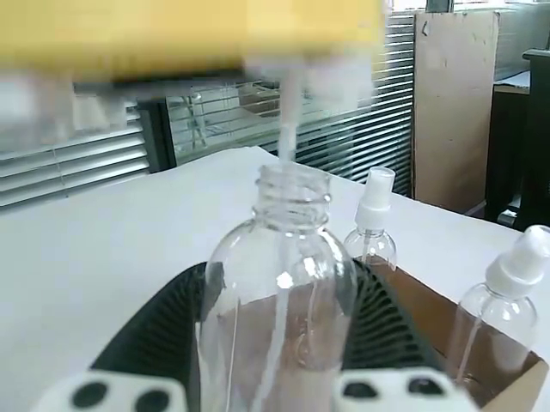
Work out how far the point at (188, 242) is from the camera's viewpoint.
50.1 centimetres

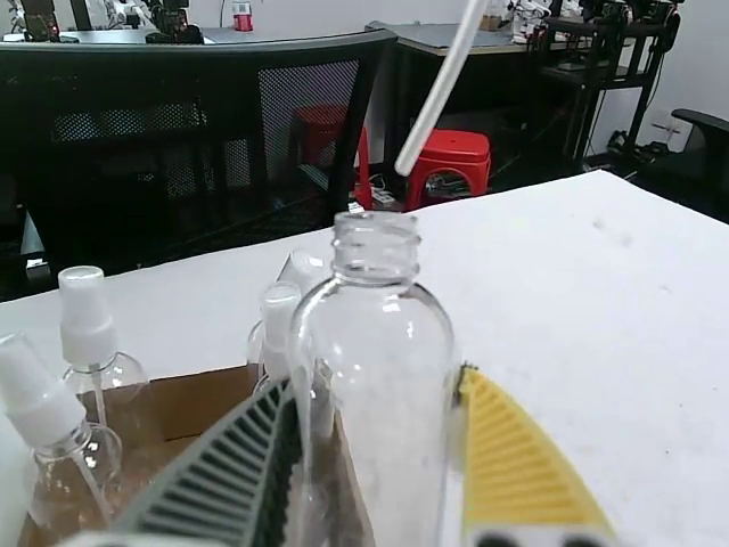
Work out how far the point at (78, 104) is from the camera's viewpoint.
57.8 centimetres

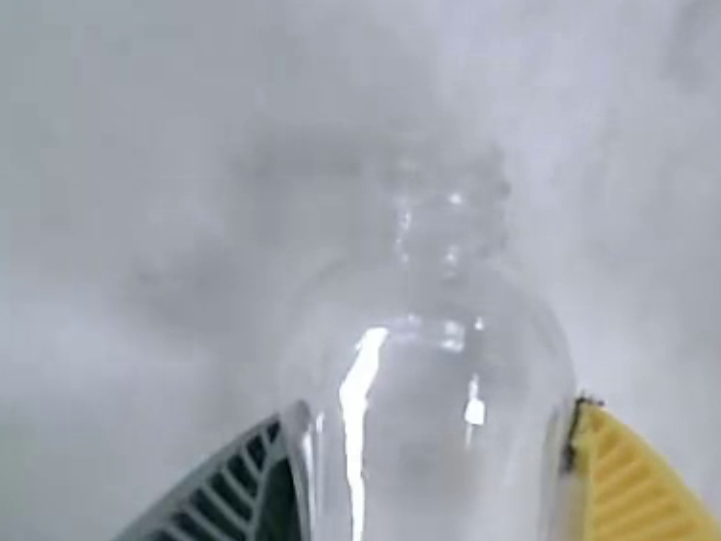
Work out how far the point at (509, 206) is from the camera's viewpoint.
11.8 centimetres

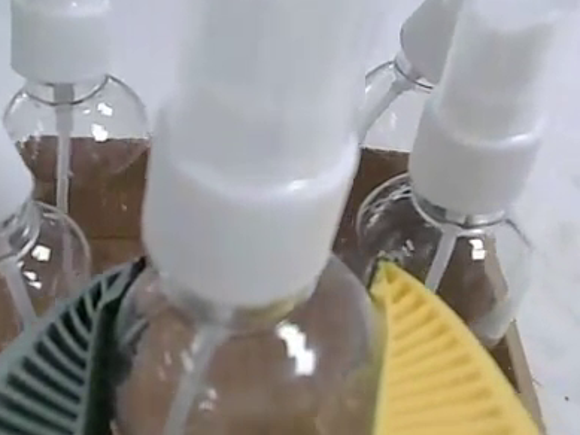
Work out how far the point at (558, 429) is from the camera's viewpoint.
21.5 centimetres

